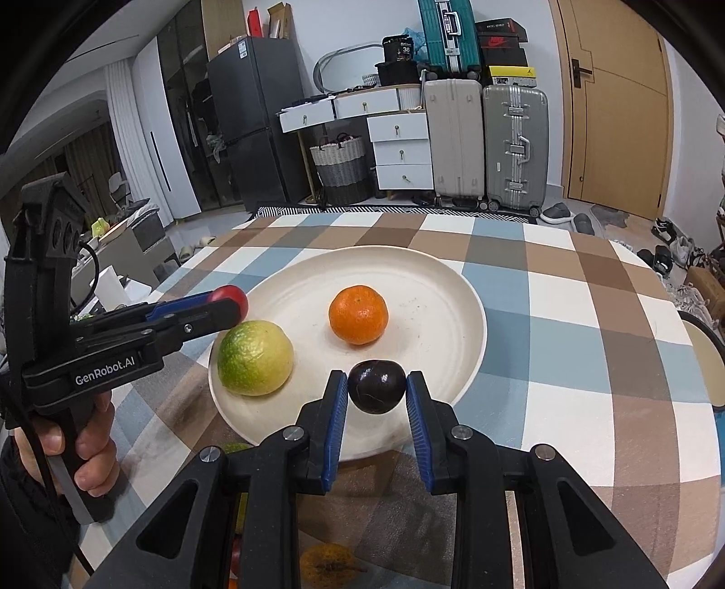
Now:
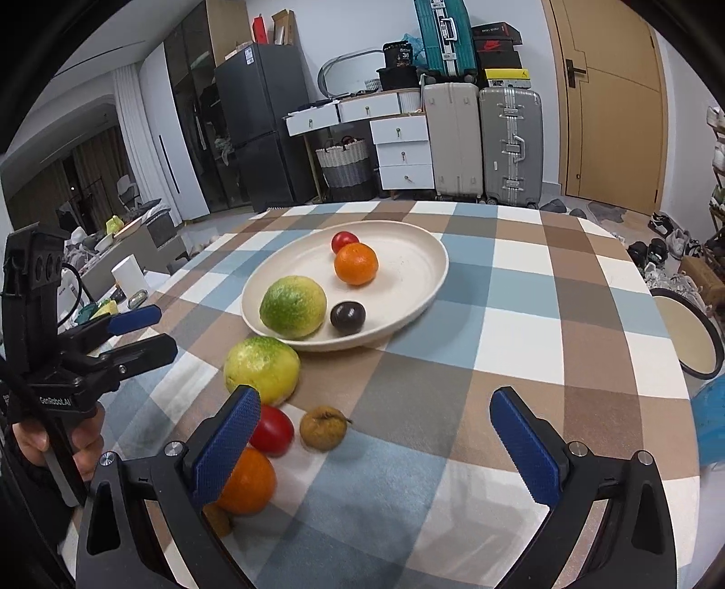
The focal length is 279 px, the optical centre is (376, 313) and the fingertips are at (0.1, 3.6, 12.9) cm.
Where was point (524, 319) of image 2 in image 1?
[572, 396]
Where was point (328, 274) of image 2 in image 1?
[321, 321]
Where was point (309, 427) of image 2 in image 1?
[311, 577]
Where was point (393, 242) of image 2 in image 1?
[403, 276]
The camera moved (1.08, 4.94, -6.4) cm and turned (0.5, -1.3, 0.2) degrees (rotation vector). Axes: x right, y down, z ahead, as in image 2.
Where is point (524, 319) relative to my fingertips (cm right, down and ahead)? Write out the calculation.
Same point in image 1: (572, 396)
Lens distortion: too large to triangulate
Estimated depth ≈ 20.0 cm
Right of the camera ≈ 11.8 cm
Down from the camera ≈ 0.4 cm
From the fingertips = (right, down, depth) − fingertips = (11.8, 0.4, 20.0) − (0.1, 3.6, 12.9) = (11.7, -3.2, 7.1) cm
Would closing now pinch that exact spot? no
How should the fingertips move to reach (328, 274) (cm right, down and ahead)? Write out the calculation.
Same point in image 1: (321, 321)
Lens distortion: small
With the camera's turn undone = (321, 321) rotated by (-0.5, 1.3, -0.2) degrees = (328, 324)
Shift in y = 324 − 274 = 50 px
Pixels from centre = 324 − 313 = 11 px
Depth = (focal length × move down − pixels from centre × move ahead) ÷ shift = (279 × 4.94 − 11 × (-6.4)) ÷ 50 = (1378.26 − (-70.4)) ÷ 50 = 1448.66 ÷ 50 = 29.0 cm
Right of the camera = (x − centre x) × depth ÷ focal length = (328 − 376) × 29.0 ÷ 279 = -5.0 cm
Down from the camera = (y − centre y) × depth ÷ focal length = (274 − 313) × 29.0 ÷ 279 = -4.1 cm
From the fingertips = (right, down, depth) − fingertips = (-5.0, -4.1, 29.0) − (0.1, 3.6, 12.9) = (-5.1, -7.7, 16.1) cm
Would closing now pinch that exact spot? no
